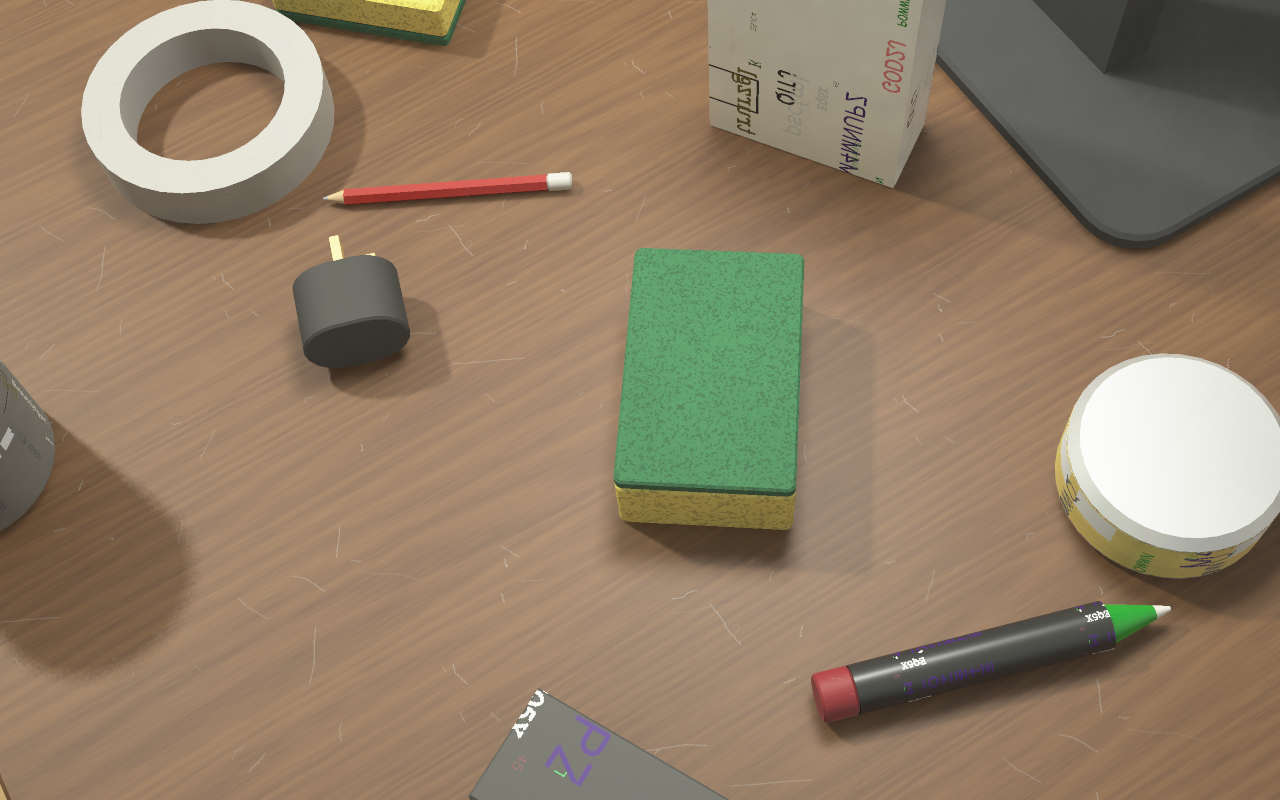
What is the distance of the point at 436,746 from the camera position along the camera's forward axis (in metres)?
0.604

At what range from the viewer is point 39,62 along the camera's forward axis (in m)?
0.772

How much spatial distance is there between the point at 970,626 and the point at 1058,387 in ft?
0.373

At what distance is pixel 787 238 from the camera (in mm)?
703

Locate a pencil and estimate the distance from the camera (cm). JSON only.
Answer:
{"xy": [453, 189], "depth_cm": 71.6}

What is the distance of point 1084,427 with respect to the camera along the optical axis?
24.19 inches

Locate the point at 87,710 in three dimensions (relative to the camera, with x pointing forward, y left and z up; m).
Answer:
(0.618, 0.215, -0.121)

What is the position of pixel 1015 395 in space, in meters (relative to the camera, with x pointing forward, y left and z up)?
(0.662, -0.156, 0.002)

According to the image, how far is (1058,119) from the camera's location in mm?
714

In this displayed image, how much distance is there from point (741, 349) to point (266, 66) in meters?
0.288

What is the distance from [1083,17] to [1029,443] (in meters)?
0.205

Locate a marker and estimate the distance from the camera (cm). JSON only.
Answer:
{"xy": [976, 658], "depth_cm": 59.1}

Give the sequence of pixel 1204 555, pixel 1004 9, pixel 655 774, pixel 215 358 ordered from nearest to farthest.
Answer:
pixel 655 774 < pixel 1204 555 < pixel 215 358 < pixel 1004 9

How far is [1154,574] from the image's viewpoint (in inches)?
24.24

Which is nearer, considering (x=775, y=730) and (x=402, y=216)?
(x=775, y=730)

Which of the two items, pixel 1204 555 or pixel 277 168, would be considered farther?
pixel 277 168

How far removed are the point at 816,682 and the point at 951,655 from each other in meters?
0.051

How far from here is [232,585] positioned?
639 millimetres

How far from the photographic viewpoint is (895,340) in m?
0.677
